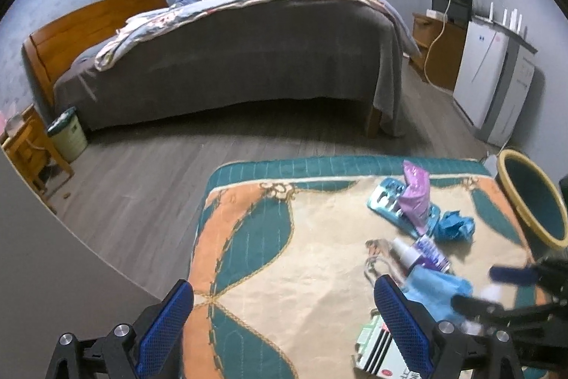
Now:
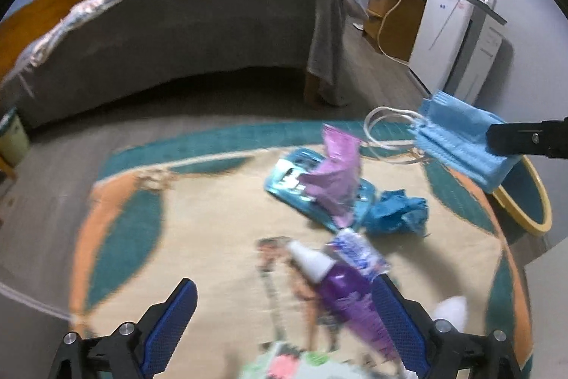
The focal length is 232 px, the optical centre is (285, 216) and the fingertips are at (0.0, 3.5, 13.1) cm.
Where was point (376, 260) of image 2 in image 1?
[442, 258]
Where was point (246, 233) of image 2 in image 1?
[356, 236]
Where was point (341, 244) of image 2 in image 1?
[421, 245]
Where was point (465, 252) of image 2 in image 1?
[499, 258]
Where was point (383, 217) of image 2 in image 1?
[447, 228]
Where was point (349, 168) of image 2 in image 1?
[425, 194]
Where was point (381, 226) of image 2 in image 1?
[446, 234]
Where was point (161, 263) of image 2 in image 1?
[291, 255]
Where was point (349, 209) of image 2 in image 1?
[425, 222]
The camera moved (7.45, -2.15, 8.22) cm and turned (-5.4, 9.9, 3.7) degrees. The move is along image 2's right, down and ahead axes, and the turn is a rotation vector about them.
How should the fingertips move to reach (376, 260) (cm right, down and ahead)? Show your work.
In image 1: (442, 258)
Lens distortion: too large to triangulate
Depth ≈ 18.0 cm
Right of the camera ≈ 7.6 cm
Down from the camera ≈ 3.7 cm
Offset = (right, down, depth) − fingertips = (7.6, 3.7, 18.0) − (0.0, 3.5, 13.1) = (7.6, 0.2, 4.9) cm
Between the fingers? no
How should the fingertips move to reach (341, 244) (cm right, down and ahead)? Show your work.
In image 1: (421, 245)
Lens distortion: too large to triangulate
Depth ≈ 19.0 cm
Right of the camera = (x − centre x) × depth ÷ focal length = (341 − 285) × 19.0 ÷ 232 = 4.6 cm
Down from the camera = (y − centre y) × depth ÷ focal length = (244 − 216) × 19.0 ÷ 232 = 2.3 cm
Offset = (right, down, depth) − fingertips = (4.6, 2.3, 19.0) − (0.0, 3.5, 13.1) = (4.6, -1.2, 5.9) cm
Between the fingers? no
